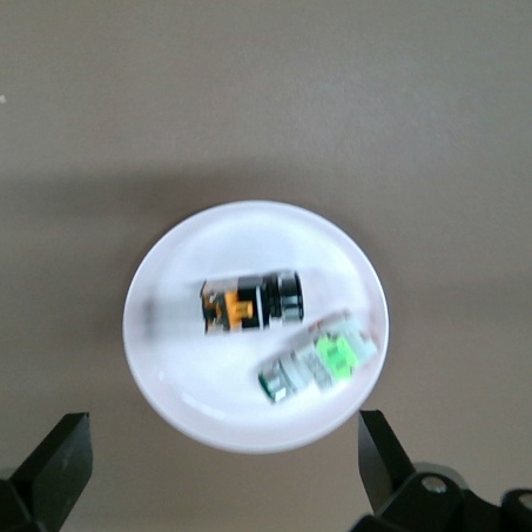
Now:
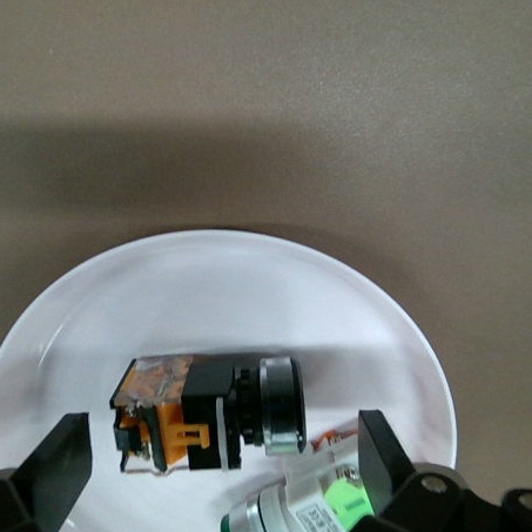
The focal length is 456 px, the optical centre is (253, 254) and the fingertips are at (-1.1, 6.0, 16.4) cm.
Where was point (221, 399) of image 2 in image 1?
[258, 287]
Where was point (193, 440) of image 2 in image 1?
[244, 314]
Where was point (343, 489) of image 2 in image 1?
[325, 342]
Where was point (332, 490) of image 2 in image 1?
[320, 343]
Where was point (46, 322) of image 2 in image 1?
[156, 262]
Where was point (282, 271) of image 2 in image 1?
[288, 225]
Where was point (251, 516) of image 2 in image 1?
[276, 370]
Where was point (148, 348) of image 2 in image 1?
[213, 274]
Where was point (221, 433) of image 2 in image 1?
[259, 307]
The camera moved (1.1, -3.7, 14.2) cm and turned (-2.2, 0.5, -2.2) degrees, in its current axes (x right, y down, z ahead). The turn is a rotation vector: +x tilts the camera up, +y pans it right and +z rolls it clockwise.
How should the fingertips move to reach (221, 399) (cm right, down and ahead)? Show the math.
Match in image 1: (258, 287)
Lens distortion: small
With the camera's turn undone = (258, 287) rotated by (2.2, -0.5, 2.2) degrees = (253, 270)
Shift in y = 270 - 399 = -129 px
Pixels from centre = 270 - 254 = 16 px
Depth = (focal length × move down - pixels from centre × move ahead) / shift = (456 × (-3.7) - 16 × 14.2) / (-129) = (-1687.2 - 227.2) / (-129) = -1914.4 / (-129) = 14.8 cm
Right of the camera = (x - centre x) × depth / focal length = (221 - 253) × 14.8 / 456 = -1.0 cm
Down from the camera = (y - centre y) × depth / focal length = (399 - 254) × 14.8 / 456 = 4.7 cm
From the fingertips = (right, down, depth) - fingertips = (-1.0, 4.7, 14.8) - (-1.1, 6.0, 16.4) = (0.1, -1.3, -1.6) cm
Between the fingers? maybe
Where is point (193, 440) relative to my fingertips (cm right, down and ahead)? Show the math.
Match in image 1: (244, 314)
Lens distortion: small
With the camera's turn undone = (244, 314) rotated by (2.2, -0.5, 2.2) degrees = (238, 296)
Shift in y = 296 - 440 = -144 px
Pixels from centre = 296 - 254 = 42 px
Depth = (focal length × move down - pixels from centre × move ahead) / shift = (456 × (-3.7) - 42 × 14.2) / (-144) = (-1687.2 - 596.4) / (-144) = -2283.6 / (-144) = 15.9 cm
Right of the camera = (x - centre x) × depth / focal length = (193 - 253) × 15.9 / 456 = -2.1 cm
Down from the camera = (y - centre y) × depth / focal length = (440 - 254) × 15.9 / 456 = 6.5 cm
From the fingertips = (right, down, depth) - fingertips = (-2.1, 6.5, 15.9) - (-1.1, 6.0, 16.4) = (-1.0, 0.5, -0.5) cm
Between the fingers? yes
